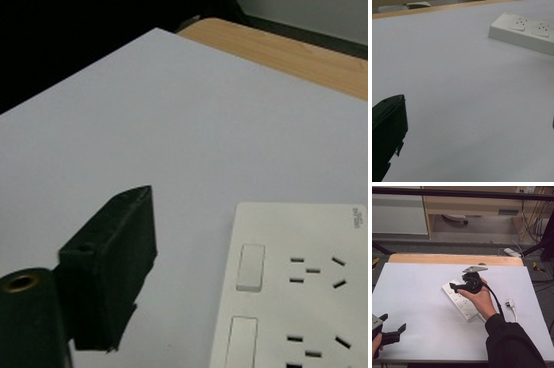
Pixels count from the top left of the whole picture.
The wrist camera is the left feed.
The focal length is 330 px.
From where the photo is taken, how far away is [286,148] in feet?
0.918

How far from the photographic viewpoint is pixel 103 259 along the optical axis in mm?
71

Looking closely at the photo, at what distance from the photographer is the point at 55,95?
438 millimetres

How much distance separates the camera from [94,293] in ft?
0.234

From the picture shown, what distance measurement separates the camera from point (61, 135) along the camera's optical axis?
376 millimetres

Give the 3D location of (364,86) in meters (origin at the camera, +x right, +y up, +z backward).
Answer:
(0.196, 0.107, -0.336)

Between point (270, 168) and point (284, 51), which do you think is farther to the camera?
point (284, 51)

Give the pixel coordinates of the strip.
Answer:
(301,295)

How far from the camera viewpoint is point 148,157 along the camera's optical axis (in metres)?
0.318

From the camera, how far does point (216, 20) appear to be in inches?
20.65

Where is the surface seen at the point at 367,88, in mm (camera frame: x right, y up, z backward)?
(198, 104, -333)

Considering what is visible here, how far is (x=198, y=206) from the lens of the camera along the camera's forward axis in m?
0.264

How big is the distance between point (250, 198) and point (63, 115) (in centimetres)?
25.3

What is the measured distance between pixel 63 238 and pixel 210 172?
12.7cm

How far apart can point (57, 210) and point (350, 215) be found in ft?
0.768

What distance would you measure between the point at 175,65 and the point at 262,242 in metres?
0.292

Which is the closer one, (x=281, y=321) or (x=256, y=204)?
(x=281, y=321)

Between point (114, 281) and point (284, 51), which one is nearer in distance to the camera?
point (114, 281)
